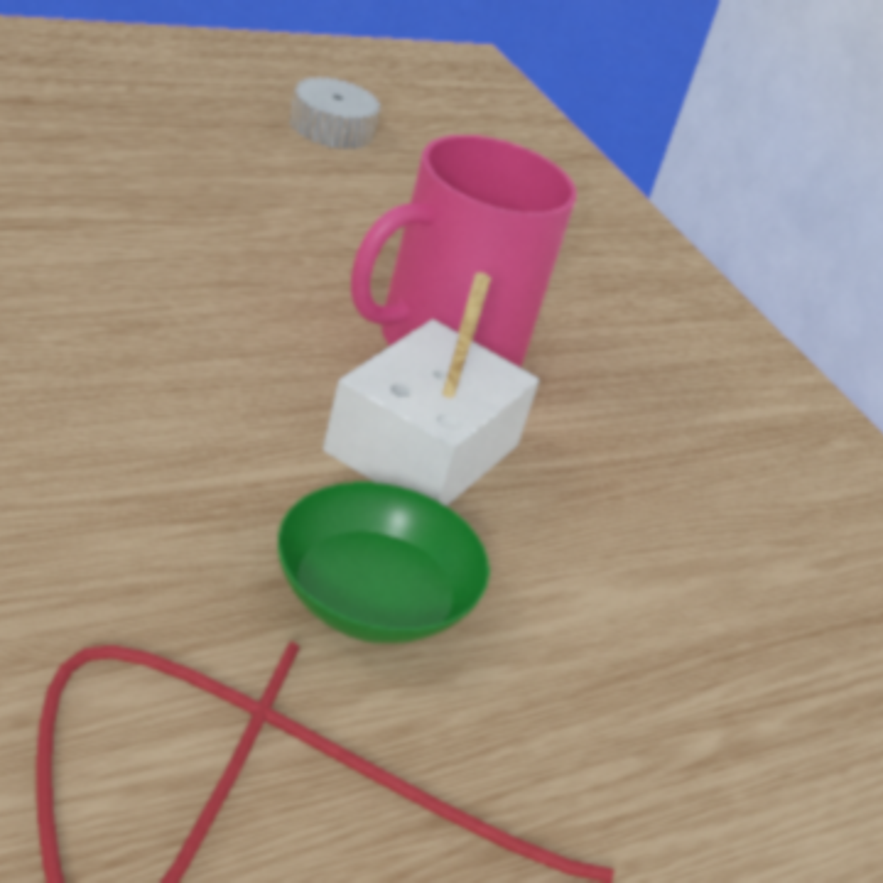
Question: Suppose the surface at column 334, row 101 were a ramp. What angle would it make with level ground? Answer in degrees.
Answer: 1 degree

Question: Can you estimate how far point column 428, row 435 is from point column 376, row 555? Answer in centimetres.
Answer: 5.8 cm

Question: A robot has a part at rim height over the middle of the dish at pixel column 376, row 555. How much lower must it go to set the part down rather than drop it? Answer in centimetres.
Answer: 1.9 cm

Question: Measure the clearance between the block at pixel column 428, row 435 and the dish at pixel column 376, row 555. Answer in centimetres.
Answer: 1.5 cm

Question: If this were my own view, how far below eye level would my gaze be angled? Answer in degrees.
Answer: 36 degrees

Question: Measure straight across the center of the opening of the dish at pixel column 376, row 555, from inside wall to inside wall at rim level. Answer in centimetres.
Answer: 8.6 cm

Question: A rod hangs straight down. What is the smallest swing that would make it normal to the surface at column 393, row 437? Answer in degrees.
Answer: 90 degrees

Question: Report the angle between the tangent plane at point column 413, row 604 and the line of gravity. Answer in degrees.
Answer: 90 degrees

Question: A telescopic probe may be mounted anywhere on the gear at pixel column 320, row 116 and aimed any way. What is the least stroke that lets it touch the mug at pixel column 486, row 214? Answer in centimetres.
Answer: 16.8 cm

